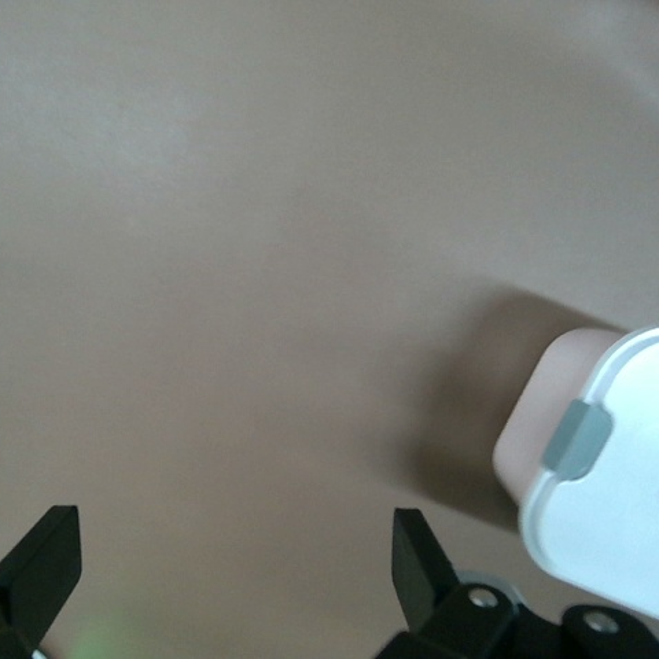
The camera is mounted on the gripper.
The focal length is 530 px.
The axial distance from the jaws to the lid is 0.272 m.
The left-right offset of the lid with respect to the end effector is 0.300 m to the right.
